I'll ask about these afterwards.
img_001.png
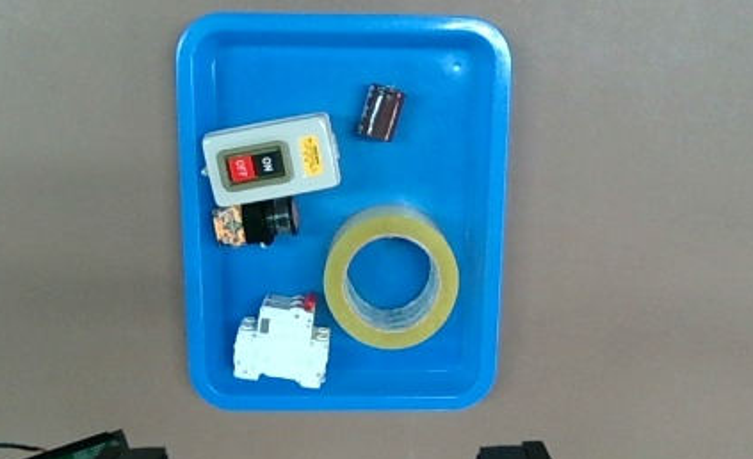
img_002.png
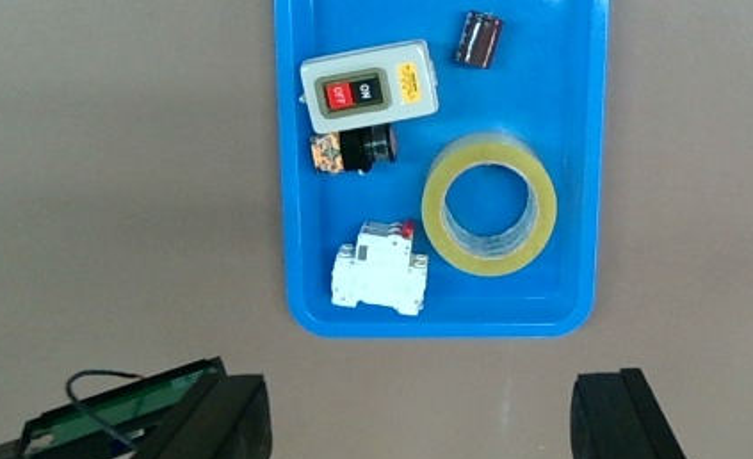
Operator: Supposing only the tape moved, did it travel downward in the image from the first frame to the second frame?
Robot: No
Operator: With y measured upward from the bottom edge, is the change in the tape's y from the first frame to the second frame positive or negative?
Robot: Positive
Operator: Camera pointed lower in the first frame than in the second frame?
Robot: No
